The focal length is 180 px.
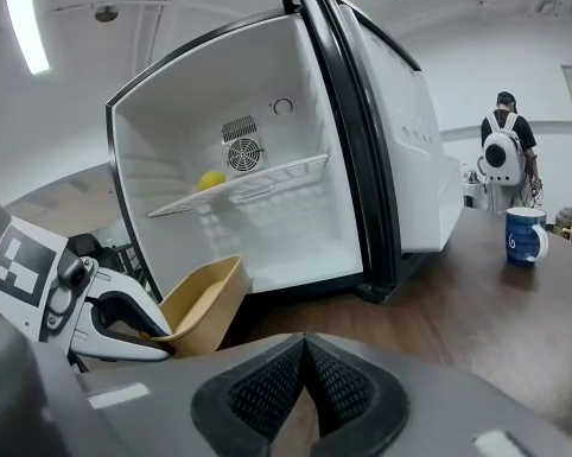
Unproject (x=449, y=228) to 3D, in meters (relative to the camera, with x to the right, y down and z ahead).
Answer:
(0.246, -0.003, 0.208)

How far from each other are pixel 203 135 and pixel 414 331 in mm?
609

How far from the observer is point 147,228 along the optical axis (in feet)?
1.045

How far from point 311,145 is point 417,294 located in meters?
0.392

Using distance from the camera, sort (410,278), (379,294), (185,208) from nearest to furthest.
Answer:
(379,294) < (410,278) < (185,208)

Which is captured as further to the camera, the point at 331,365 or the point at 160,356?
the point at 160,356

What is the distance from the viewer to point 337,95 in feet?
0.620

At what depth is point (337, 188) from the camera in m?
0.260

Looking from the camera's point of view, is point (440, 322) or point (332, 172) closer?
point (440, 322)

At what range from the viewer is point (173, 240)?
15.16 inches

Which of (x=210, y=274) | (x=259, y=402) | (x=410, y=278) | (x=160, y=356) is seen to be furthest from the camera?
(x=210, y=274)

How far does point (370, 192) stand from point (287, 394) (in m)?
0.205

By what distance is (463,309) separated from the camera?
6.07 inches

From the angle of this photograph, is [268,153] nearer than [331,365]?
No

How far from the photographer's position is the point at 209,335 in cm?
17.3

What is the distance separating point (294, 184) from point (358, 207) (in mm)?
247

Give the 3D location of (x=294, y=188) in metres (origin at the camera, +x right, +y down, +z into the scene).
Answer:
(0.022, -0.103, 0.453)

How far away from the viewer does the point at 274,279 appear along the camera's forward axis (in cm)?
29.1

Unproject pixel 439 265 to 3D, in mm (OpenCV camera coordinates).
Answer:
(289, 67, 264)

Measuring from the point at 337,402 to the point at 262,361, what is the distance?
46mm

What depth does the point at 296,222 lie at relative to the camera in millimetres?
468

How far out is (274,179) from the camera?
1.222ft

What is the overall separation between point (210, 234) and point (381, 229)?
455mm
